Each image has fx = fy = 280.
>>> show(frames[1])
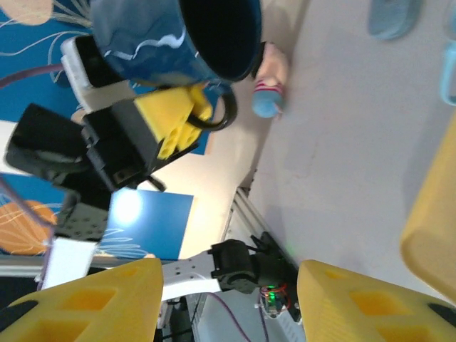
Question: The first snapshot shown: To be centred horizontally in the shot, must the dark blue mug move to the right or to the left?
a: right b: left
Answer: a

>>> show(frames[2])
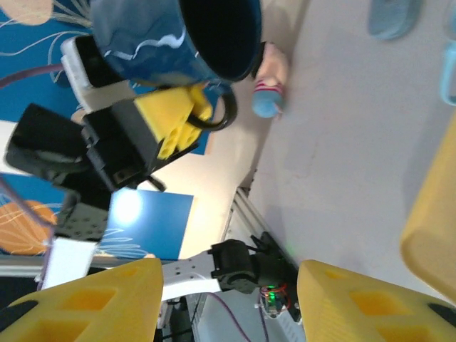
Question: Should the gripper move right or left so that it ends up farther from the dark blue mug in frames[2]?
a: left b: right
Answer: b

